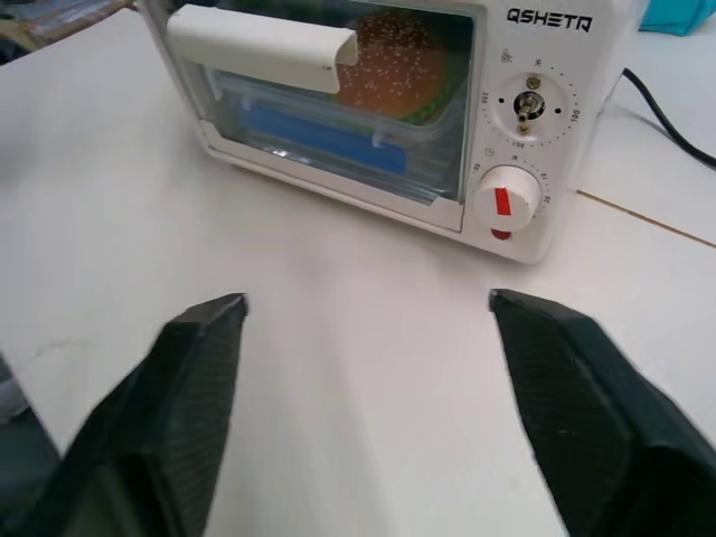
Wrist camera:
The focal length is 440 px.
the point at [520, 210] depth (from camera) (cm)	24.0
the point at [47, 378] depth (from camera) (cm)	31.4
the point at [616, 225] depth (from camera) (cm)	31.9
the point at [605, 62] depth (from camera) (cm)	18.7
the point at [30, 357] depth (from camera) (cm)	32.8
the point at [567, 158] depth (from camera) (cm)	22.3
